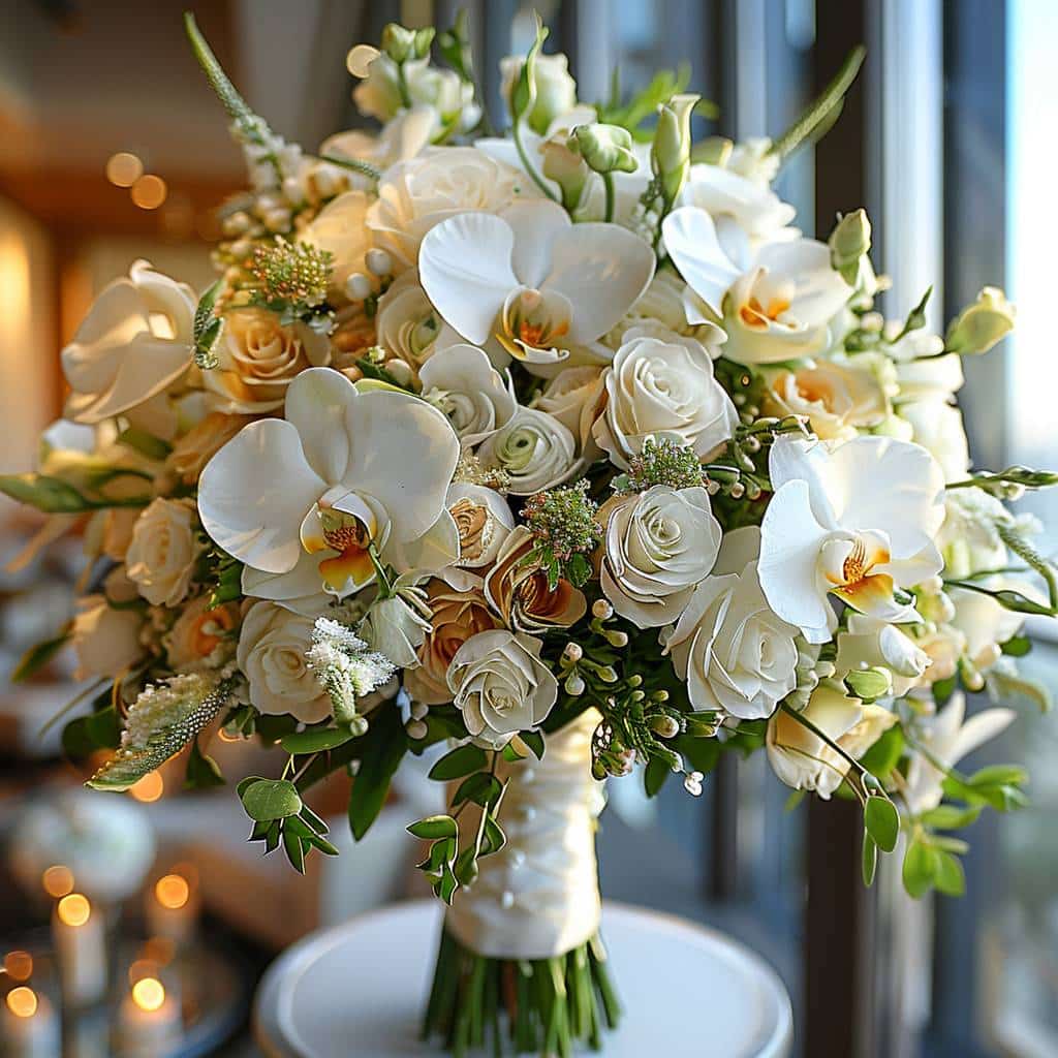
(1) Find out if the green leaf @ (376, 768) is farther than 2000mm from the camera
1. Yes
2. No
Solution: 2
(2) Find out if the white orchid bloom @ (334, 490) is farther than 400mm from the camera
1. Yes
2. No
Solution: 1
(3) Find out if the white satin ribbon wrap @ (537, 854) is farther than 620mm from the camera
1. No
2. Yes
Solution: 2
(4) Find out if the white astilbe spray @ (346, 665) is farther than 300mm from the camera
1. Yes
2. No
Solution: 1
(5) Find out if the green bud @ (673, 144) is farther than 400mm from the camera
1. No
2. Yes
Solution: 2
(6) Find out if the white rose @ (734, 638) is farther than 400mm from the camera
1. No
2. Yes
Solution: 2
